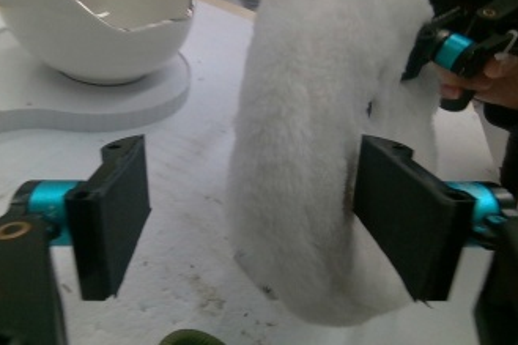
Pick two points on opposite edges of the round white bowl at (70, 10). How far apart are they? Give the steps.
True span ≈ 11.9 cm
Edges: (8, 25), (189, 25)
Apparent span = 189 − 8 = 181 px
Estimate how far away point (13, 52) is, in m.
0.267
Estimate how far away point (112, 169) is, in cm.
8.5
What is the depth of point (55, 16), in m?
0.199
